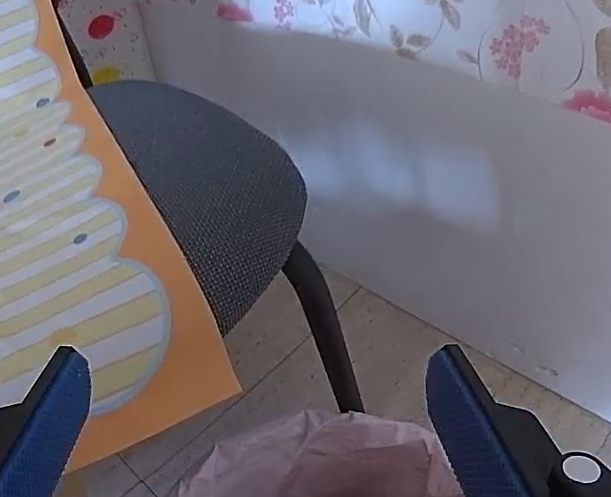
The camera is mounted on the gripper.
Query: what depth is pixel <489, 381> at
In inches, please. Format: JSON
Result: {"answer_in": 28.7}
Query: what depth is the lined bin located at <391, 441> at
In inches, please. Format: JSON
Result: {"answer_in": 15.8}
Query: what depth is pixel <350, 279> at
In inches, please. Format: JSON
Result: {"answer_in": 35.0}
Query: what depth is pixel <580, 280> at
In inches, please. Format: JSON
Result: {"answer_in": 22.4}
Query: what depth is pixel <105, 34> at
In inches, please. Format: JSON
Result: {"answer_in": 33.4}
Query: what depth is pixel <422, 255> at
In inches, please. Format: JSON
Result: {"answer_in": 29.0}
